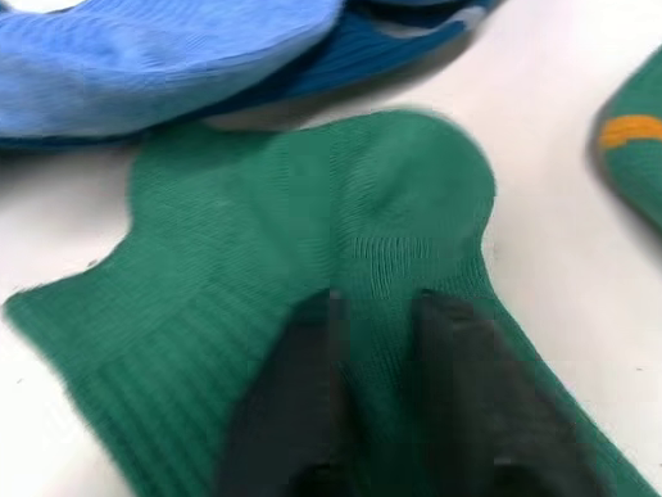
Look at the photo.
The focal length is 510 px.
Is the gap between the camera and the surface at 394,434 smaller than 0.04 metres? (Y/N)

N

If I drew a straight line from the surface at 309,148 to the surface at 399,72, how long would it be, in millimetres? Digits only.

45

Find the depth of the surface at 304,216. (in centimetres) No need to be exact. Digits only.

12

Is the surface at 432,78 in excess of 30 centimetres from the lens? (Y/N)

N

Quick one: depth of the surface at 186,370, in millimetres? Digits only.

95

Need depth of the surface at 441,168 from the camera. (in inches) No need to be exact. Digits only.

5

